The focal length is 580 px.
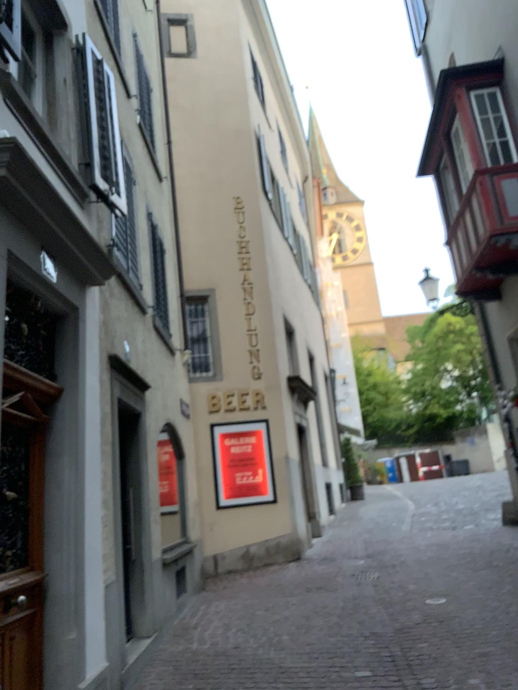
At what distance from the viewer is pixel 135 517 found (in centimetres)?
483

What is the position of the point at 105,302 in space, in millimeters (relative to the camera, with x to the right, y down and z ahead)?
(-1168, -311, 4383)

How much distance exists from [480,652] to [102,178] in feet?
14.8

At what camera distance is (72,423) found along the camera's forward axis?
11.7 feet

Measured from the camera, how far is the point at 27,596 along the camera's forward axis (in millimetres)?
2949

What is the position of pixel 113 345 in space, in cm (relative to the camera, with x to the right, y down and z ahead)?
(-117, 2, 461)

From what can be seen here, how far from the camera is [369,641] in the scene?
15.5 ft

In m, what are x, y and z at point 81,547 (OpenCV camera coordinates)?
(-1.07, 1.22, 3.47)

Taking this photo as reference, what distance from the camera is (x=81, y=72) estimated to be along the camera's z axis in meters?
4.41

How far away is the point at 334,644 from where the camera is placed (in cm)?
475

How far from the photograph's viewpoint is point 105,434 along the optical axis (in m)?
4.08

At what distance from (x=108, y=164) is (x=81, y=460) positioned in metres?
2.26

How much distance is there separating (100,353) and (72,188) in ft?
3.62

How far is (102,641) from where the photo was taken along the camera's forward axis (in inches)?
144

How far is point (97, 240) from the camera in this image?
13.3ft
